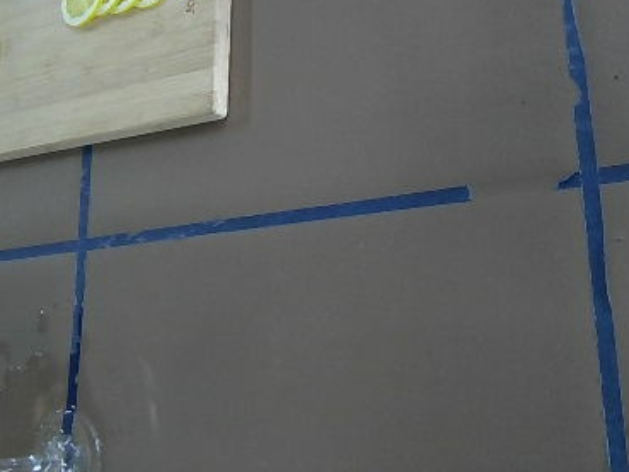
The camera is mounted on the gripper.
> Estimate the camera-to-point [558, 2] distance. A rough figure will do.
0.47 m, roughly.
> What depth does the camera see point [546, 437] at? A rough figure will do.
Its depth is about 0.44 m.
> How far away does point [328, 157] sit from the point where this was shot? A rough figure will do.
0.54 m from the camera.
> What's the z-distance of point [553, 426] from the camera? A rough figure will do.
I'd say 0.44 m.
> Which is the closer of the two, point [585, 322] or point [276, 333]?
Pretty sure it's point [585, 322].
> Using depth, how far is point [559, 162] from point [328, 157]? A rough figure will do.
Approximately 0.16 m.
